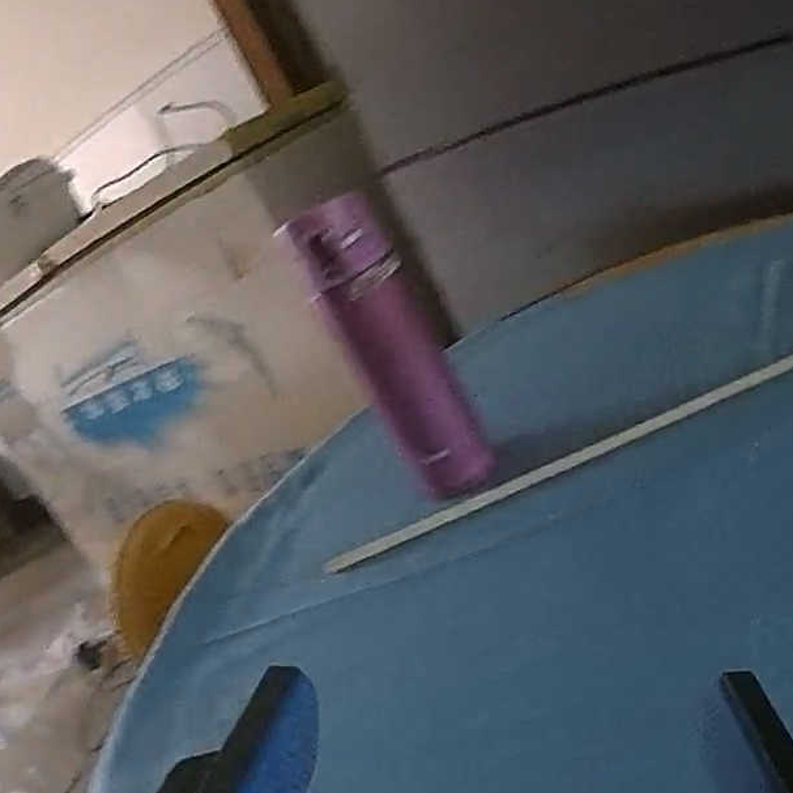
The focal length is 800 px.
Let me know the depth of the bottle located at (392, 359). No need to be exact. Don't use digits.
Answer:
fifty-two centimetres
the bottle located at (392, 359) how wide
No need to be exact. Don't use digits.
Answer:
six centimetres
Distance of the stick located at (679, 412) from the lens? No need to be exact. Don't use digits.
Answer:
fifty-three centimetres
